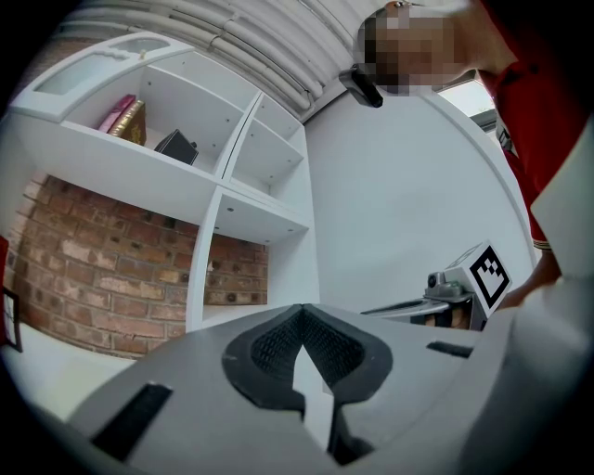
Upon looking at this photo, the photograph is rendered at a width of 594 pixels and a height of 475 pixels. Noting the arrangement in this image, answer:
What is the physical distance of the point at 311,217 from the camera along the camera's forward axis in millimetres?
454

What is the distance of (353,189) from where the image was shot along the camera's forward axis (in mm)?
757

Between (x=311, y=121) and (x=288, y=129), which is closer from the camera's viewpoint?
(x=288, y=129)

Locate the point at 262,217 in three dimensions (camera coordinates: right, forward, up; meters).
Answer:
(-0.092, 0.353, 0.050)

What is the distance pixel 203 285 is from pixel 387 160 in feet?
3.049

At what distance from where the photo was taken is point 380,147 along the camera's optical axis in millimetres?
686

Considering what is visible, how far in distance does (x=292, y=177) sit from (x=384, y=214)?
0.460m

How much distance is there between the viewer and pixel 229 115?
1.184 ft

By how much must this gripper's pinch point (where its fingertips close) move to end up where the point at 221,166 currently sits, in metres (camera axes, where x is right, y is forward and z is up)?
(-0.174, 0.155, 0.207)

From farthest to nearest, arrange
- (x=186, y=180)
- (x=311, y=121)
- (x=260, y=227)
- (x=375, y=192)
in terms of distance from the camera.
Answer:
(x=311, y=121)
(x=375, y=192)
(x=260, y=227)
(x=186, y=180)

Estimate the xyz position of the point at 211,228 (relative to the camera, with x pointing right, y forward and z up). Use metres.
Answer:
(-0.152, 0.224, 0.014)

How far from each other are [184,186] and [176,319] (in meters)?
0.416

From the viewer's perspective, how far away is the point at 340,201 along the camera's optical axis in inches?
31.63

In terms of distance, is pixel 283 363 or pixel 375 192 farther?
pixel 375 192

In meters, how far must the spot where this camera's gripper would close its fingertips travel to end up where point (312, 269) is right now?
0.275

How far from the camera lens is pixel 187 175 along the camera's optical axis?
0.714ft

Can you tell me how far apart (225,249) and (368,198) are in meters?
0.726

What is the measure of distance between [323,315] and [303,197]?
45.4cm

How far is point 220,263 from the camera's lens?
495 millimetres

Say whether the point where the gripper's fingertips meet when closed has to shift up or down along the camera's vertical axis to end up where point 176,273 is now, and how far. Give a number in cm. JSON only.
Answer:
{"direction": "down", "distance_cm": 6.9}

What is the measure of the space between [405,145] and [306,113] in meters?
0.999

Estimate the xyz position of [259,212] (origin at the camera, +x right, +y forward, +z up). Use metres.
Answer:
(-0.093, 0.330, 0.058)

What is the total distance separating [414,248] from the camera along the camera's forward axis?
0.476 meters

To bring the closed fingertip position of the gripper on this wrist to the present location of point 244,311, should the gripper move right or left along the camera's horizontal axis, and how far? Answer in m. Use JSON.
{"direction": "left", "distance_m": 0.152}

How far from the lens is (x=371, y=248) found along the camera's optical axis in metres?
0.608

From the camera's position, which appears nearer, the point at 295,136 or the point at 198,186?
the point at 198,186

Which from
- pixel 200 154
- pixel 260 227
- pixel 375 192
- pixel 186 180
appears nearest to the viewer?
pixel 186 180
